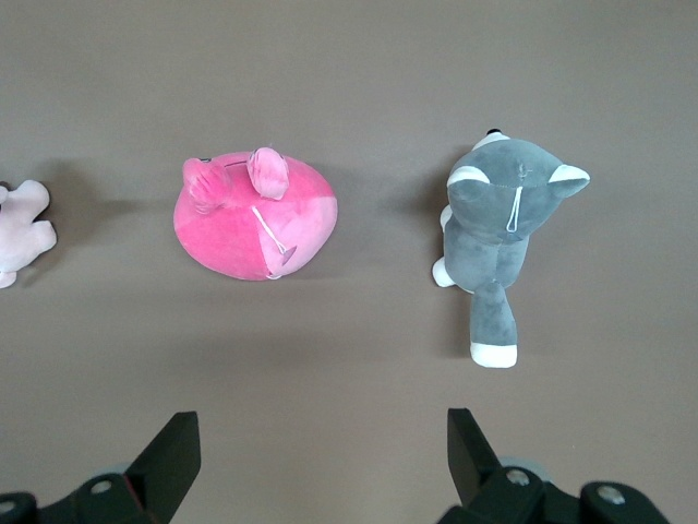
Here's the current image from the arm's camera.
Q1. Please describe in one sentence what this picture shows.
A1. Two plush toys, a round pink one and a grey-and-white one with a tail, lie on a plain greyish surface with part of a pale plush toy at the left edge and black gripper parts at the bottom.

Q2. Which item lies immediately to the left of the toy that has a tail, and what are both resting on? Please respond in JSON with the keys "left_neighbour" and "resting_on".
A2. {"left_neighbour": "round pink plush toy", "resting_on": "plain greyish surface"}

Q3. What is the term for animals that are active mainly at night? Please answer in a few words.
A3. Nocturnal animals

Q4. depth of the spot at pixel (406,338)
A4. Depth: 0.589 metres.

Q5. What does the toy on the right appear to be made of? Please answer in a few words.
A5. Soft plush fabric

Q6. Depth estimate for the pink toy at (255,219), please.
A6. I'd estimate 0.429 metres.

